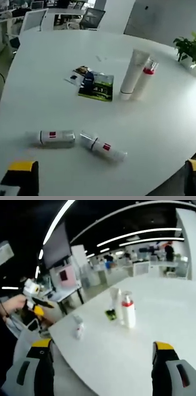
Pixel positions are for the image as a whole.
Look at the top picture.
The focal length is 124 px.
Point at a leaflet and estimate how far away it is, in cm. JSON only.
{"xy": [99, 87], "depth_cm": 44.4}
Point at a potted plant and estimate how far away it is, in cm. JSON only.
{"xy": [192, 51], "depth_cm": 84.9}
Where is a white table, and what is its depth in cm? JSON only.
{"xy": [169, 124], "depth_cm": 41.9}
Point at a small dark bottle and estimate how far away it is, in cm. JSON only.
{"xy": [88, 81], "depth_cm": 45.4}
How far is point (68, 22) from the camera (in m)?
1.761
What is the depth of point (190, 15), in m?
1.717
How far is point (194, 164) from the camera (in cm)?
8.4
